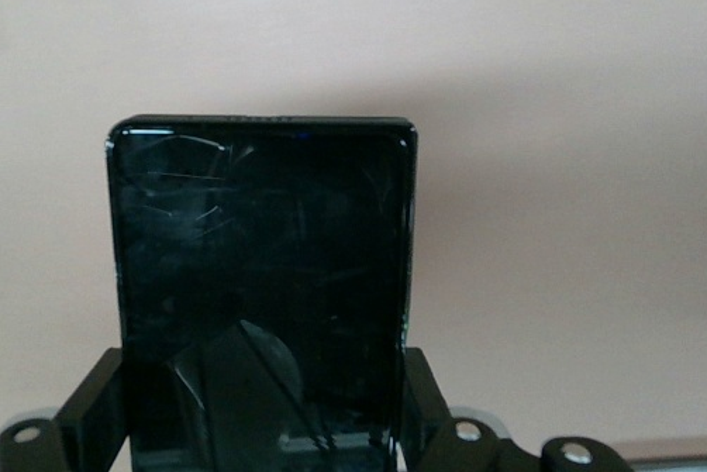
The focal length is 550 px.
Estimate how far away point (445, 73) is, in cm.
32.9
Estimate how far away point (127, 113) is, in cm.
35.2
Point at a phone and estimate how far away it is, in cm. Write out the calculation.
Location: (262, 230)
Edge pixels: (120, 305), (407, 305)
Size in pixels = 407 - 120 = 287 px
Actual size: about 7.1 cm
Distance = focal length * actual size / size in pixels = 550 * 7.1 / 287 = 13.6 cm
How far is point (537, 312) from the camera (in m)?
0.363
